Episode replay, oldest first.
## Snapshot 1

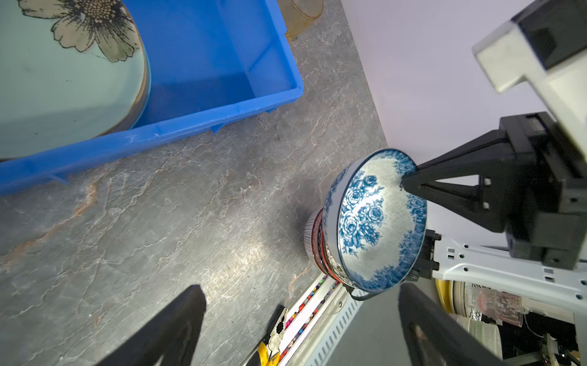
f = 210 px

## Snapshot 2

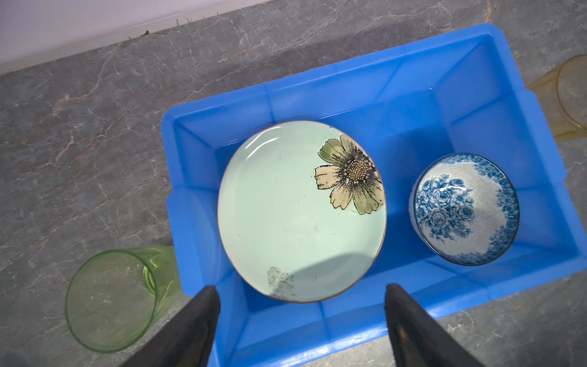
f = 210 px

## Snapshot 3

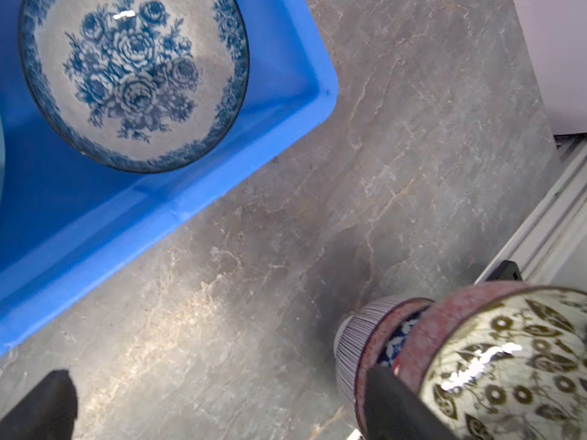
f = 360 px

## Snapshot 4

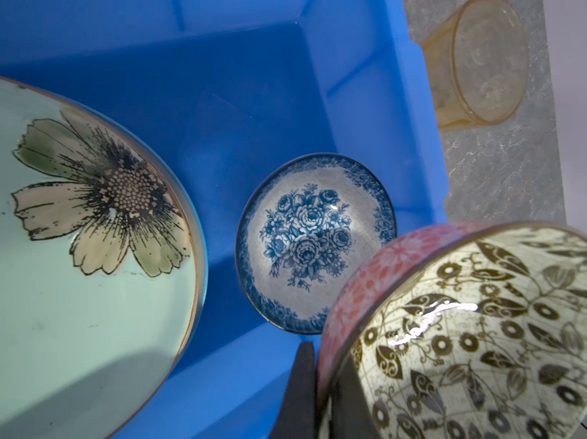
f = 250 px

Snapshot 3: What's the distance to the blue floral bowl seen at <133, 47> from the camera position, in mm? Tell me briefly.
Roughly 199 mm from the viewpoint.

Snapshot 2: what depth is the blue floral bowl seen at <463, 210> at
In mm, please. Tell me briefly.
269 mm from the camera.

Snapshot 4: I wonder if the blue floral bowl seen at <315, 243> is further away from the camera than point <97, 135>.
yep

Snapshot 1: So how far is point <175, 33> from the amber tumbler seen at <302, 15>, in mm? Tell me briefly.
approx 178 mm

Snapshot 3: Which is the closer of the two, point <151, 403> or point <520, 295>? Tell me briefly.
Should be point <520, 295>.

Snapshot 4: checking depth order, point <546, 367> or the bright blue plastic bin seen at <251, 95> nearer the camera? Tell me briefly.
Closer: point <546, 367>

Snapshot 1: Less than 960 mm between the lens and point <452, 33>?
yep

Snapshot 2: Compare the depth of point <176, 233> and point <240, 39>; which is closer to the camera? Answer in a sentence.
Pretty sure it's point <176, 233>.

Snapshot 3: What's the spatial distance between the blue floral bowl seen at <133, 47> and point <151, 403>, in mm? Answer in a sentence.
They're about 228 mm apart.

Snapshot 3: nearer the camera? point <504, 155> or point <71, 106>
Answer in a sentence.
Point <71, 106> is the nearer one.

